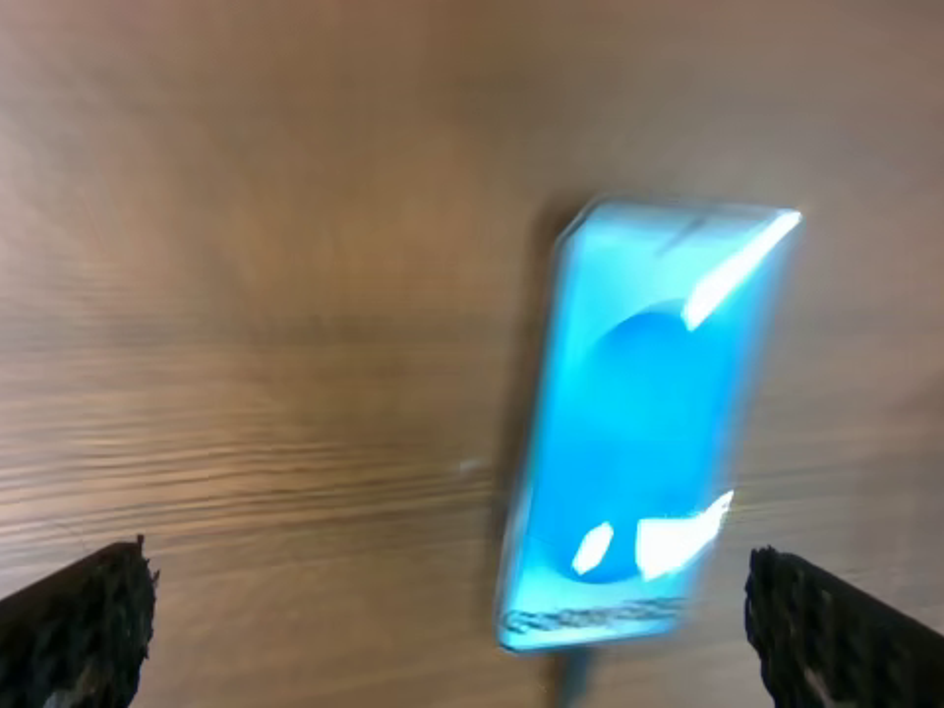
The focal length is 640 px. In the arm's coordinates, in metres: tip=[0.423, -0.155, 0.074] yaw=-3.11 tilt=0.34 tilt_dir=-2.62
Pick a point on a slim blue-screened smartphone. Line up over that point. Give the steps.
Slim blue-screened smartphone: at (667, 268)
Spot straight below the gripper: (366, 398)
Offset right in the image ~ 0.082 m
Offset up in the image ~ 0.033 m
Image right, in the arm's axes = (cos(yaw), sin(yaw)) = (cos(-3.11), sin(-3.11)) = (-1.000, -0.032)
Image up, in the arm's axes = (-sin(yaw), cos(yaw)) = (0.032, -1.000)
Move = offset right * image right + offset up * image up = 0.082 * (-1.000, -0.032) + 0.033 * (0.032, -1.000) = (-0.081, -0.036) m
New position = tip + move = (0.423, -0.155) + (-0.081, -0.036) = (0.342, -0.191) m
Length of the move = sqrt((-0.081)**2 + (-0.036)**2) = 0.089 m
Lined up already (within 0.02 m)? 0.089 >= 0.02, so no
